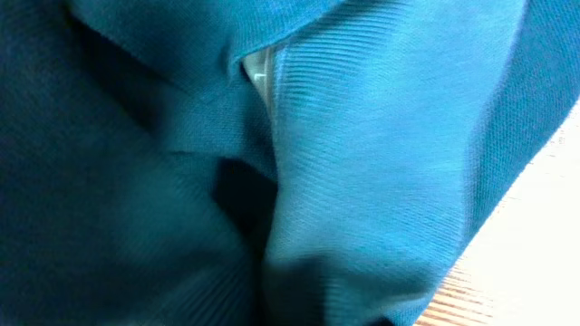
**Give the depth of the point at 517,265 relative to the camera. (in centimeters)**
14.2 centimeters

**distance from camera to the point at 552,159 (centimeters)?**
12.8 centimeters

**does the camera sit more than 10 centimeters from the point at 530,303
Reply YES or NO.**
YES

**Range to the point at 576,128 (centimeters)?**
12.3 centimeters

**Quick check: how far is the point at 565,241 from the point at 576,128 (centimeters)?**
5.3 centimeters

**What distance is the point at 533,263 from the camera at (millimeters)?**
140 millimeters

